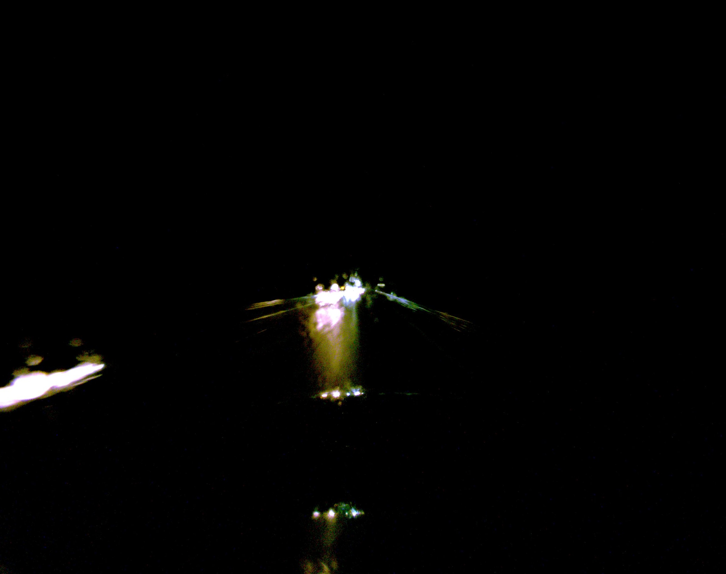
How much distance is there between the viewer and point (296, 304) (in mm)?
24343

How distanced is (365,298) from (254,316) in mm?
73162

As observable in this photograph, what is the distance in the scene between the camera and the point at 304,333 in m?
9.26

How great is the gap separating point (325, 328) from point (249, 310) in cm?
465

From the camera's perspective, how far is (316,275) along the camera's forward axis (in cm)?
3638

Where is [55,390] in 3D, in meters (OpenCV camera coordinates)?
(-2.86, 0.95, 2.49)

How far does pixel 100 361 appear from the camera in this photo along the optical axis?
2.79 metres

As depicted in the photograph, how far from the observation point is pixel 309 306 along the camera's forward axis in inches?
900

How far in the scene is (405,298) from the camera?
100.0 feet

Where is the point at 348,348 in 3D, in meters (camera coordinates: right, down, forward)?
(-0.51, 1.61, 7.03)

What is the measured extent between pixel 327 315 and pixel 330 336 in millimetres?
15714

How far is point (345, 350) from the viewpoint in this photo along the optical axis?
6.70 m

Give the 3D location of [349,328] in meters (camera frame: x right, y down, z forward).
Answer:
(-0.70, 1.61, 10.19)

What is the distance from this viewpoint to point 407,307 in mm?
17925

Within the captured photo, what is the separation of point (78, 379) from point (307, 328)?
7586 millimetres

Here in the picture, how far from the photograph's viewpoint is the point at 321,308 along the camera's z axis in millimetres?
24032

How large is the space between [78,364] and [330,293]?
2155cm
